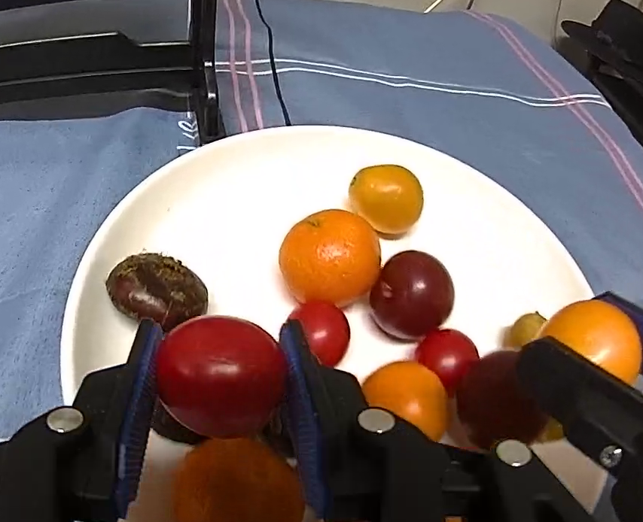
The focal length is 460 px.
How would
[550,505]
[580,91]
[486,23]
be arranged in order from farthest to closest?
[486,23]
[580,91]
[550,505]

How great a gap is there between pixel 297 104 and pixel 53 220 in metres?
0.201

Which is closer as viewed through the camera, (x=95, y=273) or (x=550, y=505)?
(x=550, y=505)

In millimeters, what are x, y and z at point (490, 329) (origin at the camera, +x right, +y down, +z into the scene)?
(91, 37, 233)

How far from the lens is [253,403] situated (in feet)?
0.335

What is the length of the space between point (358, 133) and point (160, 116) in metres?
0.137

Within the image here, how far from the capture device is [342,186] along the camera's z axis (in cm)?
26.4

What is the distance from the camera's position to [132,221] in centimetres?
19.7

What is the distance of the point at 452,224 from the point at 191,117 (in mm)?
187

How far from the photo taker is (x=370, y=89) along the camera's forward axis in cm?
36.9

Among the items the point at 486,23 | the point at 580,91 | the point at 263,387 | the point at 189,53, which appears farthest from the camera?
the point at 486,23

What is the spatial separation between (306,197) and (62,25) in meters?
0.312

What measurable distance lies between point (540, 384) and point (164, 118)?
28.0 cm

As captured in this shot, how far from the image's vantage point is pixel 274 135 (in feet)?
0.824

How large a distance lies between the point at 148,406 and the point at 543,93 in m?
0.485

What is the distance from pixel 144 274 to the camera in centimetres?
17.2

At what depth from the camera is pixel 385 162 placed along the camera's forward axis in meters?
0.269

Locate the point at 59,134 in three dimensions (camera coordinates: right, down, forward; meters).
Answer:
(-0.173, -0.085, 0.266)

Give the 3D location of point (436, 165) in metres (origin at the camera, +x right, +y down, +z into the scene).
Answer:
(0.071, -0.055, 0.269)

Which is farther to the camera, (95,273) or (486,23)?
(486,23)

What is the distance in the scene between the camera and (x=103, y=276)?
0.579 feet

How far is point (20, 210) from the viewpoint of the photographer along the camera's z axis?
22.1 centimetres
